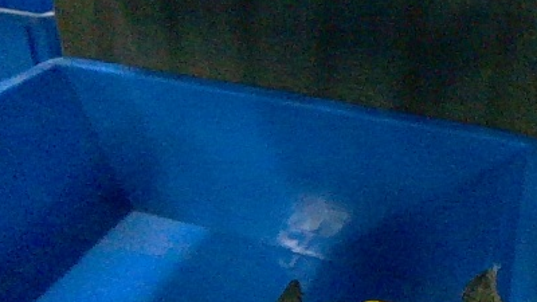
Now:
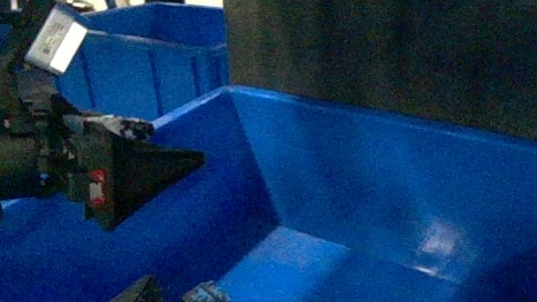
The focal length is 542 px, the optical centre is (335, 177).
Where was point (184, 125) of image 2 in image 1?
[4, 105]
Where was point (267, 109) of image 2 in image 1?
[106, 83]
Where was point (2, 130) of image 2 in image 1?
moved
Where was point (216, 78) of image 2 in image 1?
[57, 49]
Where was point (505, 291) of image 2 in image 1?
[367, 262]
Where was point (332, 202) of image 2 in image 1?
[187, 182]
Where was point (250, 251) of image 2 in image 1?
[99, 241]
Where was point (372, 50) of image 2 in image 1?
[216, 17]
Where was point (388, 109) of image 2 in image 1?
[239, 81]
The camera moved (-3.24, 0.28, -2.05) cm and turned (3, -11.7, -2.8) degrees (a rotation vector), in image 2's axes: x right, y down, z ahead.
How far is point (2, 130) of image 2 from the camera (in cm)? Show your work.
Match in image 1: it moved, so can't triangulate
Depth ≈ 31.1 cm
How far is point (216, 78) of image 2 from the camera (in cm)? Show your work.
Match in image 1: (57, 49)
Lens distortion: small
With the camera's turn undone = (57, 49) rotated by (-3, 11.7, 2.8) degrees = (192, 77)
Disparity in x = 192 − 216 = -24 px
Pixels from centre = 192 − 335 = -143 px
Depth = (focal length × move right − pixels from centre × move ahead) ÷ disparity = (542 × (-3.24) − (-143) × (-2.05)) ÷ (-24) = (-1756.08 − 293.15) ÷ (-24) = -2049.23 ÷ (-24) = 85.4 cm
